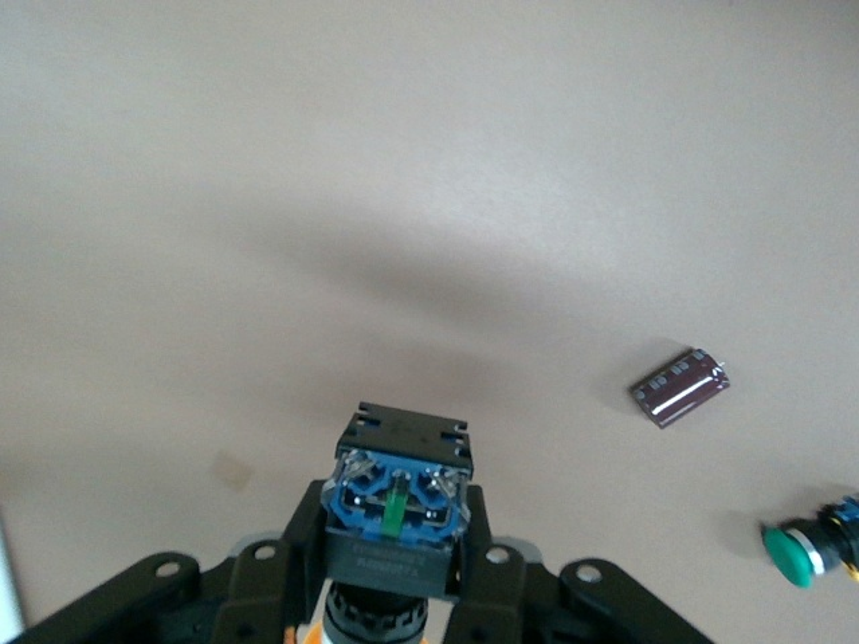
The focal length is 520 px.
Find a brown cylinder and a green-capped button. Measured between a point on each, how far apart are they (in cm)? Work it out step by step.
Brown cylinder: pixel (682, 387), depth ≈ 32.2 cm
Green-capped button: pixel (803, 553), depth ≈ 33.6 cm
Gap across the image ≈ 14.0 cm
Depth gap = 33.6 - 32.2 = 1.4 cm
Distance = sqrt(gap across the image^2 + depth gap^2) = sqrt(14.0^2 + 1.4^2) = 14.1 cm
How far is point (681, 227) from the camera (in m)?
0.327
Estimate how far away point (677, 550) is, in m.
0.368
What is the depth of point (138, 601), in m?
0.100
